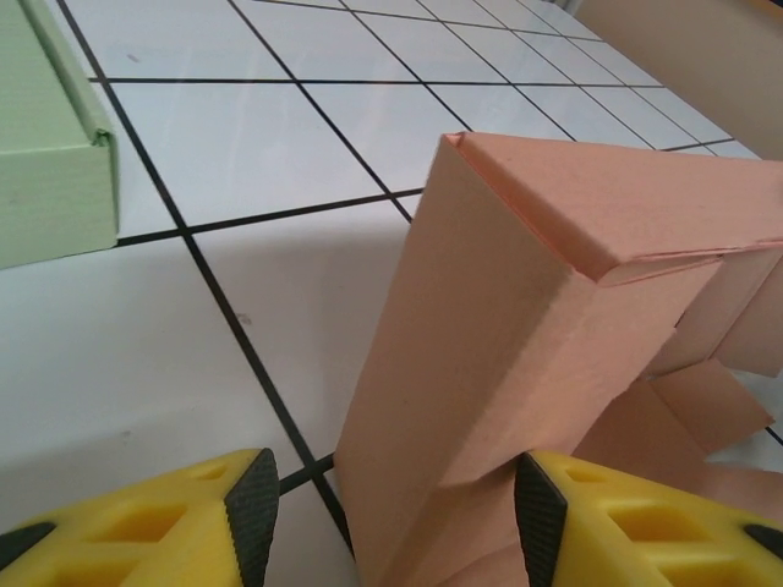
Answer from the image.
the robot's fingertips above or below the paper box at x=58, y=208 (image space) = below
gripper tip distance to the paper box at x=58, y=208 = 126 millimetres
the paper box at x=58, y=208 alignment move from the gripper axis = 100 millimetres left and 33 millimetres up
